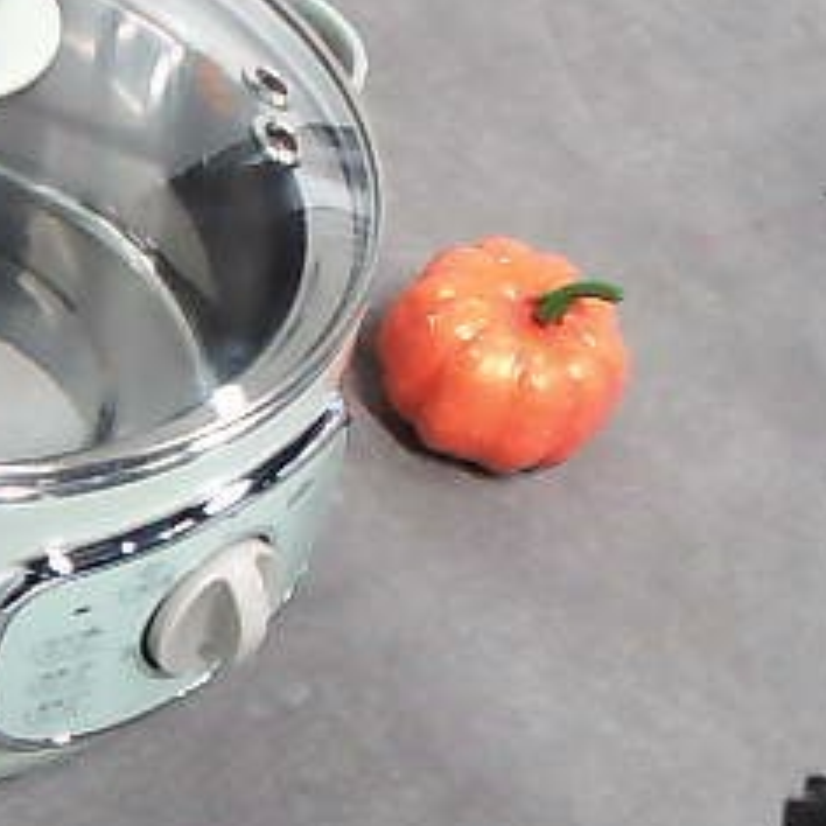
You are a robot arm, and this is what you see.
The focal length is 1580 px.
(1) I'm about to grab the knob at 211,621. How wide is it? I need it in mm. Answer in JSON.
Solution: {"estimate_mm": 38}
